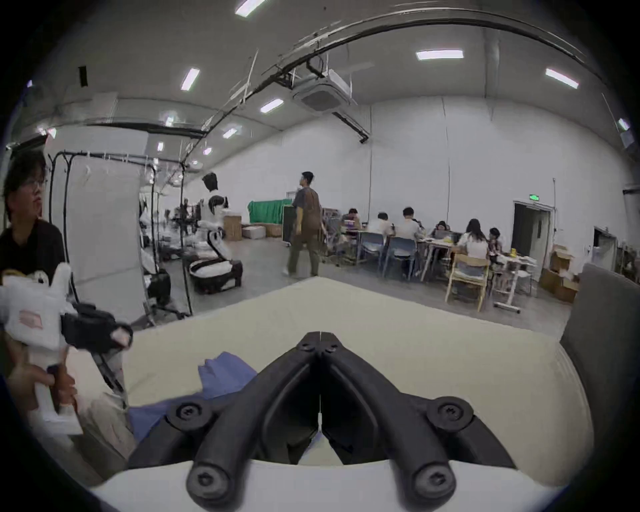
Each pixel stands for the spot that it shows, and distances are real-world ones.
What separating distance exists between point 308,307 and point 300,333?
0.27m

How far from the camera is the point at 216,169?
30.663 ft

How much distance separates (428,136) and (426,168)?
1.09 m

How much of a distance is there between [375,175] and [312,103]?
352.9cm

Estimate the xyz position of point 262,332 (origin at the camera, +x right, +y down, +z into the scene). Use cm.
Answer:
(-25.6, 34.2, 78.6)

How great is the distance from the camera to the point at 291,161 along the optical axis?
8.03 meters

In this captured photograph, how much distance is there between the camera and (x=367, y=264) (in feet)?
14.29

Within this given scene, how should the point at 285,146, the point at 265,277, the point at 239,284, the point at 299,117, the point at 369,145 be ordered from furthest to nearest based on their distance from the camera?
the point at 285,146 → the point at 299,117 → the point at 369,145 → the point at 265,277 → the point at 239,284

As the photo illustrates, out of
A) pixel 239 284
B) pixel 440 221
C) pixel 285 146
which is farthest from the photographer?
pixel 285 146

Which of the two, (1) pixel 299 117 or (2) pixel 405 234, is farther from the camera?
(1) pixel 299 117

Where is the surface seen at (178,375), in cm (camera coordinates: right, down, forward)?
(-48.7, 40.7, 44.7)

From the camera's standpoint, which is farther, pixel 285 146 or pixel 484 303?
pixel 285 146

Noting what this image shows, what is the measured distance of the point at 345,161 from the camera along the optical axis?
6410mm

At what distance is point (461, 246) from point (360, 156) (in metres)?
5.16

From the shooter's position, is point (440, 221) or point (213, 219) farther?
point (440, 221)

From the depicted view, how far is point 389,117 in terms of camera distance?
16.643 ft

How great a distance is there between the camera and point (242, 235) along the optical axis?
289.20 inches

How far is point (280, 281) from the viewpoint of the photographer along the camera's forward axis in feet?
9.56

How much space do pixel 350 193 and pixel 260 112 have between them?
5.16 meters

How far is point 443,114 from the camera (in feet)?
12.95

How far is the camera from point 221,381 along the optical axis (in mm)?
471

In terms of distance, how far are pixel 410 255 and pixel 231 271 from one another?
104.26 inches

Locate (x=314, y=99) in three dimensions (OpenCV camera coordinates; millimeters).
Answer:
(-94, -2935, 2752)
